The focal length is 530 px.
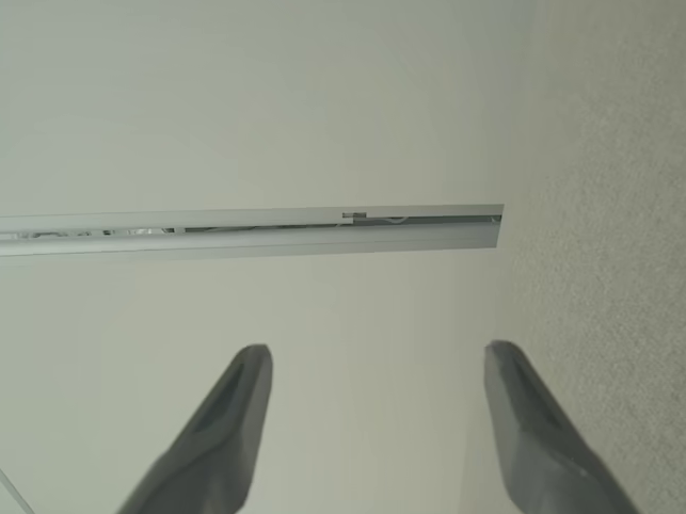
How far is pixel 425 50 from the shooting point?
0.663m

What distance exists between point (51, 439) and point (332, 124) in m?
0.838

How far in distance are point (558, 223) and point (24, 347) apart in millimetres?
914

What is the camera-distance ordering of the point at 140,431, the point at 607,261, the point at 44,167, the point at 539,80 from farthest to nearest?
the point at 140,431 > the point at 44,167 > the point at 539,80 > the point at 607,261

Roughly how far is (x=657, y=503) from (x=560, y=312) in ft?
0.369

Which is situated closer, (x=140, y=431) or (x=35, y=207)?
(x=35, y=207)

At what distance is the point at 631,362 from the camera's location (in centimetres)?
20.8

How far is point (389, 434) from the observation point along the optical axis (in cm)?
105.3

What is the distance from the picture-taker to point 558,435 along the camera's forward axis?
77mm

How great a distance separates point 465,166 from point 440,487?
2.571 ft

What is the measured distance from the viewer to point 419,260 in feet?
2.703

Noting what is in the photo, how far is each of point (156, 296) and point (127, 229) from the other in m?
0.117

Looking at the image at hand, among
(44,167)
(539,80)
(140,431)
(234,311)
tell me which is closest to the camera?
(539,80)

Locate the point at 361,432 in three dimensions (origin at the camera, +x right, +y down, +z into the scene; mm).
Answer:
(36, 357, 1046)

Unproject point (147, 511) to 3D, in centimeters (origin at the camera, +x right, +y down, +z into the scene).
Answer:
(-2.6, 3.3, 6.7)

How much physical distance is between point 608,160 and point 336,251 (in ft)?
1.940

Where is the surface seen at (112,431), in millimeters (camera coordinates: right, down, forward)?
(-450, 341, 1028)

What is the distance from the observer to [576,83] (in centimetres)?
27.2

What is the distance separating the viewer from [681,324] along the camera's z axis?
17.9 cm

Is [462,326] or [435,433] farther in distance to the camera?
[435,433]

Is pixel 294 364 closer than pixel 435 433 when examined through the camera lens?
Yes

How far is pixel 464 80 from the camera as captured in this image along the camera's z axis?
68.3 centimetres

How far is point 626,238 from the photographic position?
21.6 cm
